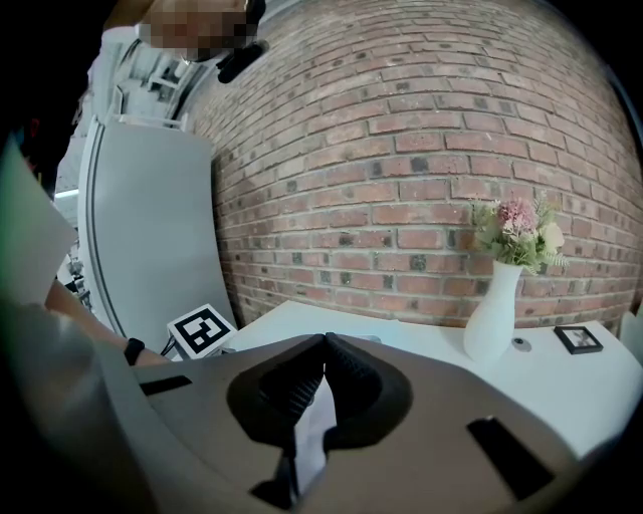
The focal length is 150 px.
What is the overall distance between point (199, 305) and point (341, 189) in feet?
2.527

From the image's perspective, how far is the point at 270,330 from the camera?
0.412 metres

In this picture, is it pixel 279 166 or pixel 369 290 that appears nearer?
pixel 369 290

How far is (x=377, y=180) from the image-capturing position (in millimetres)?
359

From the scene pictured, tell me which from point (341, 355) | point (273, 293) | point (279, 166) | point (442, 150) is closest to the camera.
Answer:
point (341, 355)

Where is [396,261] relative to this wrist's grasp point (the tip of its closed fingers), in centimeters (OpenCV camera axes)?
(19.7, -3.7, 27.1)

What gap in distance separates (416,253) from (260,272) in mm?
591

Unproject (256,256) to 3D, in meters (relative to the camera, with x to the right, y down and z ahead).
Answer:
(-0.292, 0.005, 0.625)

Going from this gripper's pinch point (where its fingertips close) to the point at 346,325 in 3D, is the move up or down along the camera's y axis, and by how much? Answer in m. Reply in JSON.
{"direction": "down", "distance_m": 0.152}

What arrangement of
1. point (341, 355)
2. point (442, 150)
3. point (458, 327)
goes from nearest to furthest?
point (341, 355)
point (442, 150)
point (458, 327)

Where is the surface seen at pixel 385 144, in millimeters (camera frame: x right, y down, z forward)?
(158, -288, 326)

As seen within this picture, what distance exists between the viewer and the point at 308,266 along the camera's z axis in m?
0.506

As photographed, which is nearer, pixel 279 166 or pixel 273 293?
pixel 279 166

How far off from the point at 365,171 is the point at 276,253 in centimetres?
41.3

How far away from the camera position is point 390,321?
406 millimetres

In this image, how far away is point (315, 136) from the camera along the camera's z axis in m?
0.398

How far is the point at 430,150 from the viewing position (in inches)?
11.09

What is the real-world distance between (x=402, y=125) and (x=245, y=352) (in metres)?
0.509

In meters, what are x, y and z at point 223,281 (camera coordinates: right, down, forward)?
(-0.513, 0.134, 0.687)

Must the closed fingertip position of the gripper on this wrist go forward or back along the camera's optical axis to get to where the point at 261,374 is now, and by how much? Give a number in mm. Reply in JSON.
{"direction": "back", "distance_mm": 54}

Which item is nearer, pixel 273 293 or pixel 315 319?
pixel 315 319

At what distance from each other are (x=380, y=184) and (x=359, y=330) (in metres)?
0.396

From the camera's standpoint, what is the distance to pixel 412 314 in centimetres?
38.2

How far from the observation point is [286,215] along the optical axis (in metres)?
0.505

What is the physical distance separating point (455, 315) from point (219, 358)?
1.665 feet

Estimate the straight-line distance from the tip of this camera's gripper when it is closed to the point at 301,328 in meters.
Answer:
0.356

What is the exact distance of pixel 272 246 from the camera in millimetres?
565
